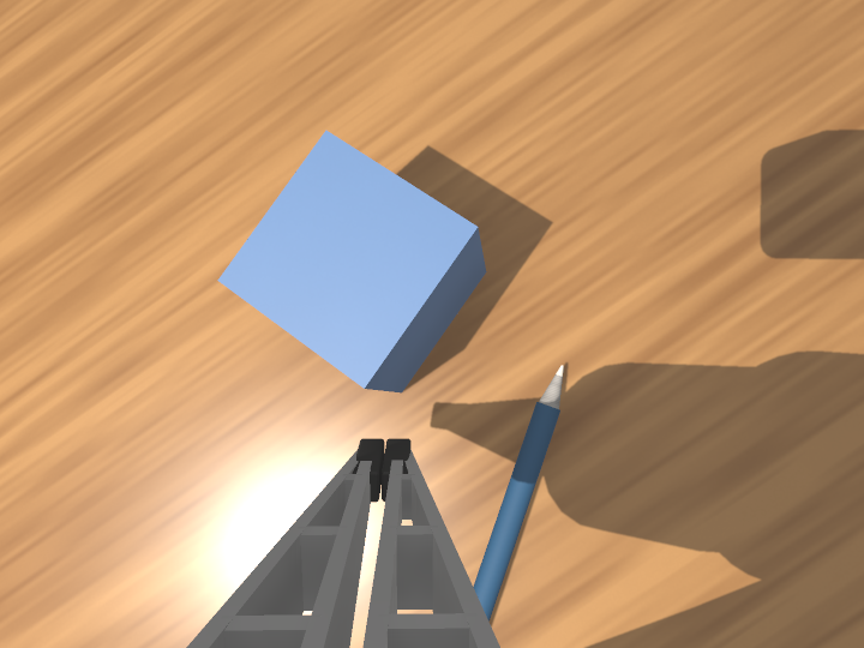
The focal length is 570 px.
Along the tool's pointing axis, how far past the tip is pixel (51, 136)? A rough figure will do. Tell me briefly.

The axial distance from the jaws to pixel (51, 136) is 10 cm.

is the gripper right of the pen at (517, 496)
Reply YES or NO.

NO

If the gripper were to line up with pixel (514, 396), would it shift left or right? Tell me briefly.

To reach pixel (514, 396), the hand has to go right.

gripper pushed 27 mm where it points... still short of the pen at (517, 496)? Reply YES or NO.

NO

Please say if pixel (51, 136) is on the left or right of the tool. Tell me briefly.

With respect to the fingers, pixel (51, 136) is located on the left.

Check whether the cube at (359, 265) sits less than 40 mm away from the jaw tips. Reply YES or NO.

NO

